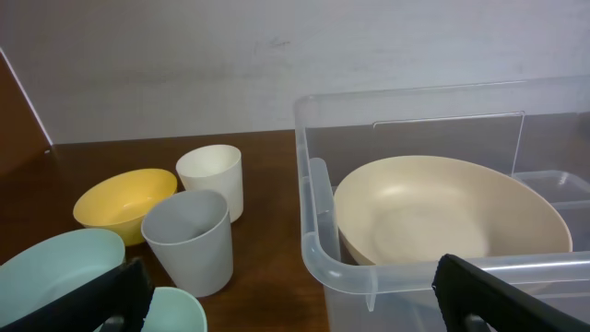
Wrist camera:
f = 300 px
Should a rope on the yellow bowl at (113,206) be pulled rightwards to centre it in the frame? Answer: yes
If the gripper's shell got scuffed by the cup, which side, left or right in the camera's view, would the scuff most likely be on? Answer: left
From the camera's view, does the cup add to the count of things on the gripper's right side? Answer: no
